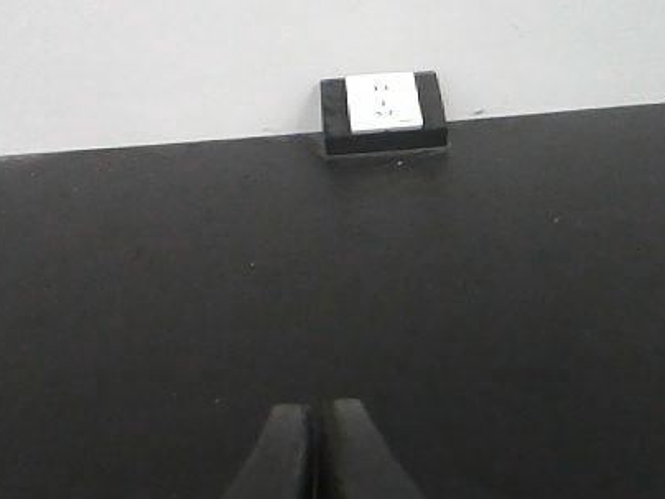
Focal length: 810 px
[request] How far away does pixel (306, 498) sit from the point where this was shot?
[reply] Around 9.0 cm.
[request] Tell me the distance from the camera to pixel (242, 407).
[reply] Around 54.9 cm.
[request] Under 30 cm from the camera, pixel (664, 295)?
[reply] no
[request] How far back from pixel (478, 363) is pixel (180, 66) along the optical axis?
[reply] Something like 40.0 cm.
[request] How far away does pixel (473, 137) sit from the point where this was shot?
[reply] Somewhere near 97.5 cm.
